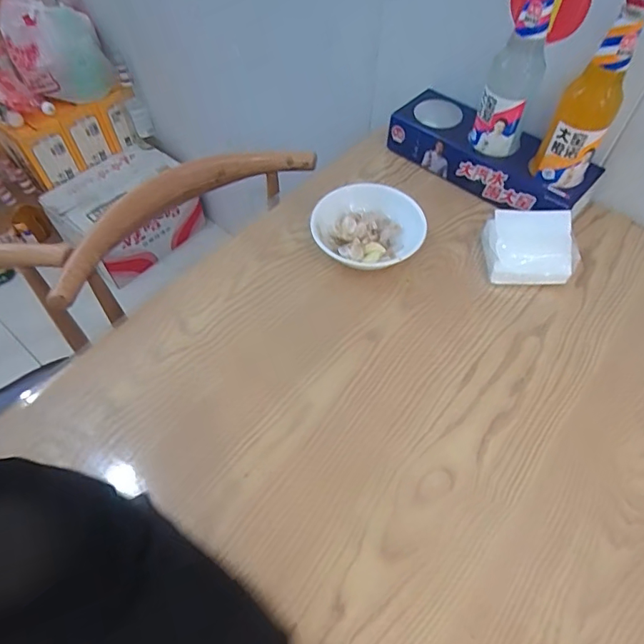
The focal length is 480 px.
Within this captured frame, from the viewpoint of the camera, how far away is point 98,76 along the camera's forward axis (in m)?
1.27

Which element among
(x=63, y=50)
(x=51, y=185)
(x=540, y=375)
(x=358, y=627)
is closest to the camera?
(x=358, y=627)

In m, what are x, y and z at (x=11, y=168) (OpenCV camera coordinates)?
(-0.877, -0.433, 1.370)

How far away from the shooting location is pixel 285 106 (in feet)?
5.47

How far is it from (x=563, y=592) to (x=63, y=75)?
1.49 meters

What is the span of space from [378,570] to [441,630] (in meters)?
0.07

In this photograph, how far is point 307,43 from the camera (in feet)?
4.68

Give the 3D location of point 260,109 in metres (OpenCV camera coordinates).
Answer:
(-0.211, -0.725, 1.654)

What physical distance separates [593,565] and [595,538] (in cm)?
2.5

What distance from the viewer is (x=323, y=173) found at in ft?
2.50

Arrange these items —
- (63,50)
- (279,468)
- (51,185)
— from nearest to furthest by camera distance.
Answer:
(279,468)
(63,50)
(51,185)

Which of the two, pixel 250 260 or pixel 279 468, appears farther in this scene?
pixel 250 260

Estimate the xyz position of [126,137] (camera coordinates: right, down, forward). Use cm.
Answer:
(-59.5, -56.2, 147.7)

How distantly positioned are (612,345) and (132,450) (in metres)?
0.56

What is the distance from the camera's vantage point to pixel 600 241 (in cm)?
67.0

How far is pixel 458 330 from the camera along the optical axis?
59.0cm

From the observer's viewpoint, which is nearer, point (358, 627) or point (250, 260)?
point (358, 627)

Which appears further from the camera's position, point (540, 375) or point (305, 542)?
point (540, 375)

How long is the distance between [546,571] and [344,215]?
0.47 m

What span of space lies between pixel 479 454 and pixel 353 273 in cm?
27.4

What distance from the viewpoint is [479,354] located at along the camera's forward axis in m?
0.57

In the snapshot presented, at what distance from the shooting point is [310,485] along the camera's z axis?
1.622 ft

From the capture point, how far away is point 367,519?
0.47 meters
